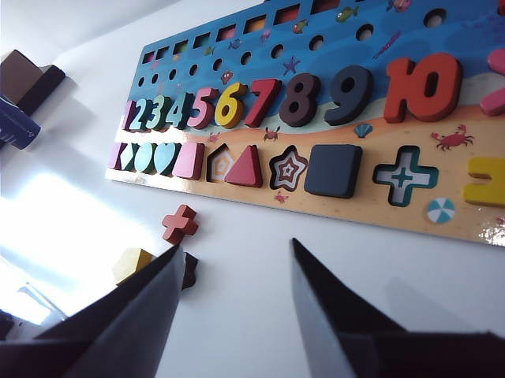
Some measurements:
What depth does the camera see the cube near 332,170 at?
I'd estimate 22.1 centimetres.
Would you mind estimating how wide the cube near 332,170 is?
Something like 3.2 centimetres.
